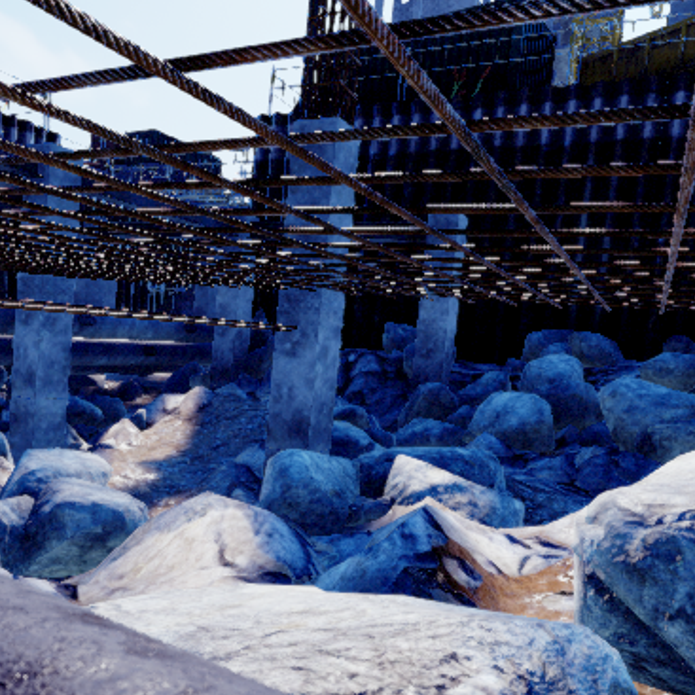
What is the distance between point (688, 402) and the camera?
7502 mm

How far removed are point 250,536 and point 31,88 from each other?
269 centimetres

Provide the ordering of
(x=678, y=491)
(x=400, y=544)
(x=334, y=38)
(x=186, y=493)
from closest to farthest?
(x=334, y=38) → (x=678, y=491) → (x=400, y=544) → (x=186, y=493)

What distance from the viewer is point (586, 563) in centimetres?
182

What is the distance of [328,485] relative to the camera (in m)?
5.10

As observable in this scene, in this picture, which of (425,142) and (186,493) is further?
(425,142)

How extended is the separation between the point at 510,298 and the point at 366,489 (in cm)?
246

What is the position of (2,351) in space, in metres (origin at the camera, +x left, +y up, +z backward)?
(6.69, -0.10, -11.64)

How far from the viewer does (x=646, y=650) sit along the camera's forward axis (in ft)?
5.77

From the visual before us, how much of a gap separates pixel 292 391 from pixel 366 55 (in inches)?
513

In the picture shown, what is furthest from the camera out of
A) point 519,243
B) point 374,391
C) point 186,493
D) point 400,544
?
point 519,243

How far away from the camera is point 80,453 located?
21.7 feet

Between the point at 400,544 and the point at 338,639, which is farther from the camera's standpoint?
the point at 400,544

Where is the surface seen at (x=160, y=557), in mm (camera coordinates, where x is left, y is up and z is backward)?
(1138, -1282, -3604)

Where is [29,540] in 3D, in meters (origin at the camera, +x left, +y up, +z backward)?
(2.77, -1.69, -5.16)

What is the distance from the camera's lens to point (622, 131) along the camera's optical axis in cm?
1268

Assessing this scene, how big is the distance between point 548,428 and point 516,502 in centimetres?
352

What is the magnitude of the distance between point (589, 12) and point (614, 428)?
7513mm

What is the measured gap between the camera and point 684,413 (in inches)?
292

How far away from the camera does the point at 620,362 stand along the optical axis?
11.8 m

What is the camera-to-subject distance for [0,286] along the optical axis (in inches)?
744

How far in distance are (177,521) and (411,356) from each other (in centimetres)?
891
